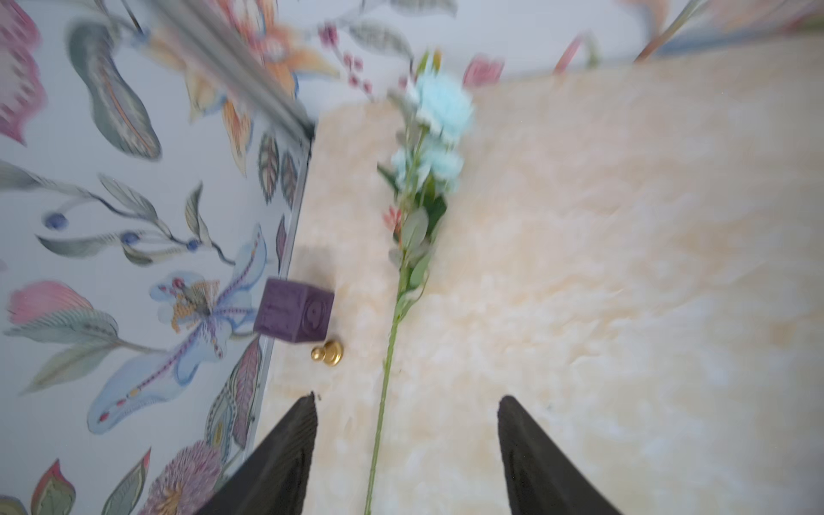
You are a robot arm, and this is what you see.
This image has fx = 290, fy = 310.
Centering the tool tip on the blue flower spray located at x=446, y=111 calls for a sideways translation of 3 centimetres right.
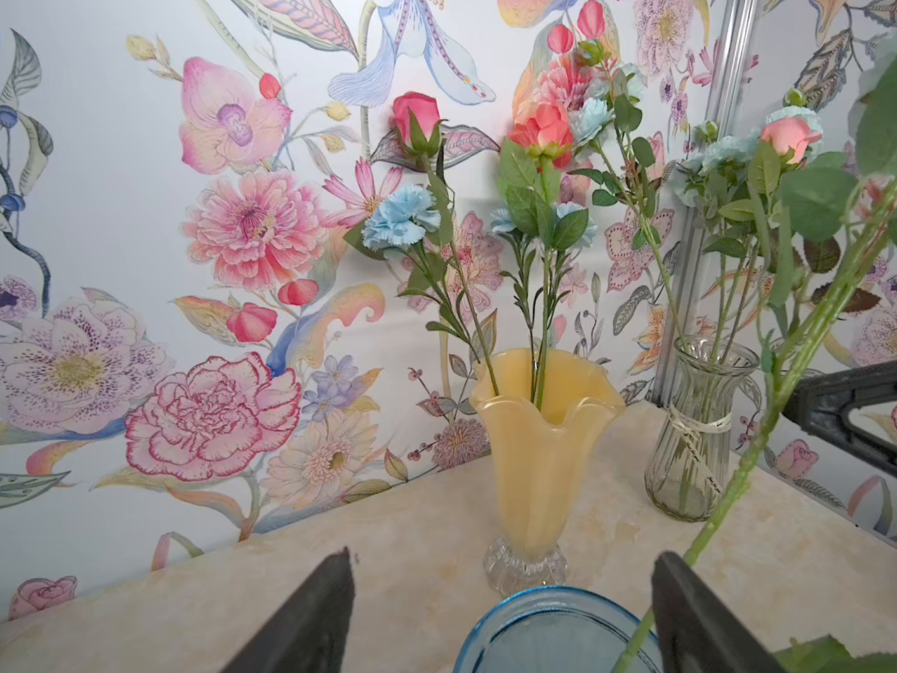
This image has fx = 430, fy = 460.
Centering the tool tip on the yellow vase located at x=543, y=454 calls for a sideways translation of 3 centimetres right.
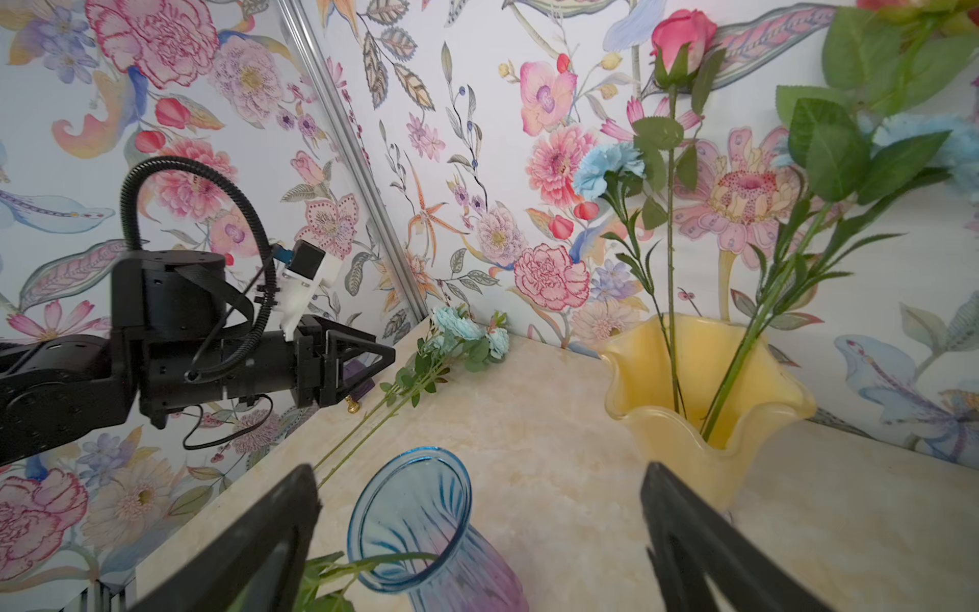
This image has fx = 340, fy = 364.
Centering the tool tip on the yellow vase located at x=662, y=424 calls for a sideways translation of 14 centimetres right.
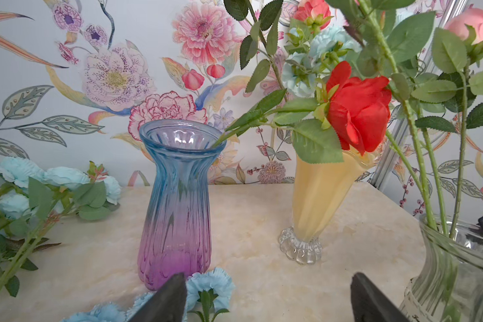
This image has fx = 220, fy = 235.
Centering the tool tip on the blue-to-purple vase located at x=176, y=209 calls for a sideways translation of 12 centimetres left.
